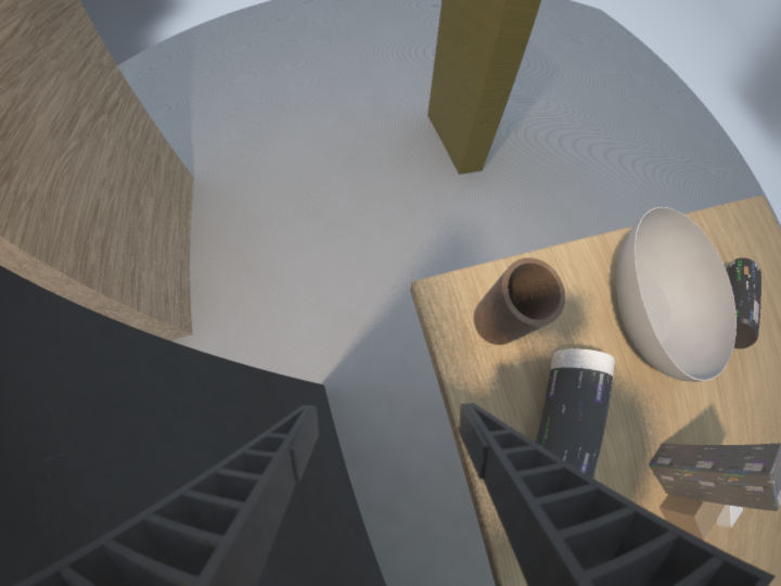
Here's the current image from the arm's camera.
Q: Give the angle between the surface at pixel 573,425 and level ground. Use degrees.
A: 32
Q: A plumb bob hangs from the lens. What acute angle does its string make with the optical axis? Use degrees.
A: 19
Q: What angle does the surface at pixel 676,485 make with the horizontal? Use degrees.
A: 90
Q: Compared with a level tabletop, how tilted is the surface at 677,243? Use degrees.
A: 63
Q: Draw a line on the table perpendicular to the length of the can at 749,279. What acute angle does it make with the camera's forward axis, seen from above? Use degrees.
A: 50
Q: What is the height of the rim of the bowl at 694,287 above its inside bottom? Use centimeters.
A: 7.4
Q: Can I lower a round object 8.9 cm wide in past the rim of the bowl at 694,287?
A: Yes
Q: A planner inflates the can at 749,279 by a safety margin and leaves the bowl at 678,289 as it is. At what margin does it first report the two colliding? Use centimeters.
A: 6.3
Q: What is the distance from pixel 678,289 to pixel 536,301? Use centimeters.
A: 23.0
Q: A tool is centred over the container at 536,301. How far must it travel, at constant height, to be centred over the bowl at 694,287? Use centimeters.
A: 19.3
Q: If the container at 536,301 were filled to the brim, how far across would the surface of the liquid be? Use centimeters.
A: 4.1
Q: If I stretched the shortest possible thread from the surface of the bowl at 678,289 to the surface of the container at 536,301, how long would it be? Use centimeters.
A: 8.0
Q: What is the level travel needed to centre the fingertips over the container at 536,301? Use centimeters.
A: 12.5
